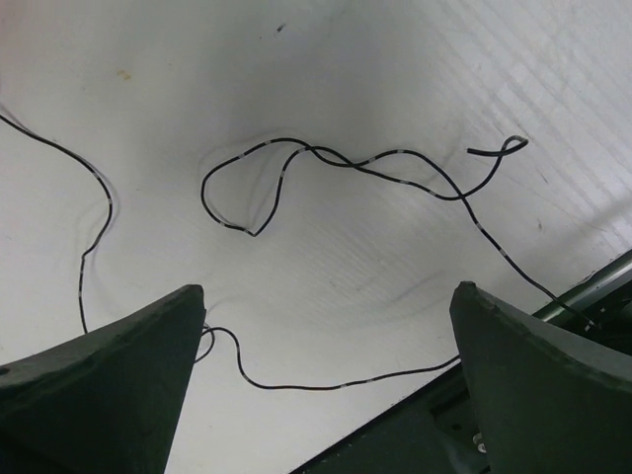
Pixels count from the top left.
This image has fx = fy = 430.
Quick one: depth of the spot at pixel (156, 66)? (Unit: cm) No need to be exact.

Roughly 18 cm from the viewpoint.

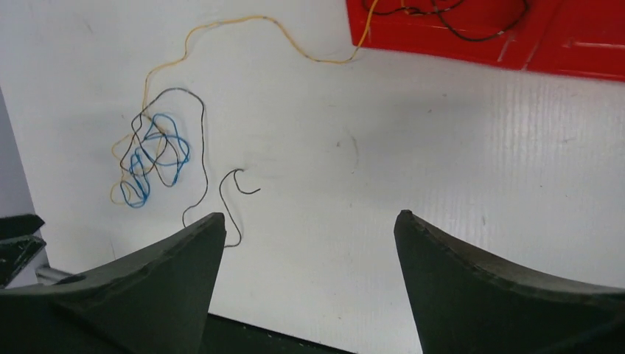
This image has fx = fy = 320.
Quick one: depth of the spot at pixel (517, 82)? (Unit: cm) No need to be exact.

Roughly 23 cm from the viewpoint.

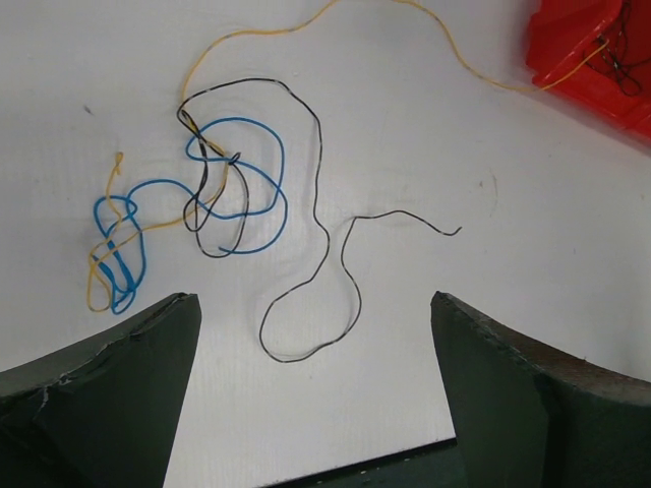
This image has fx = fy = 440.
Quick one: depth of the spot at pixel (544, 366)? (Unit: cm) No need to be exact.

Roughly 8 cm from the viewpoint.

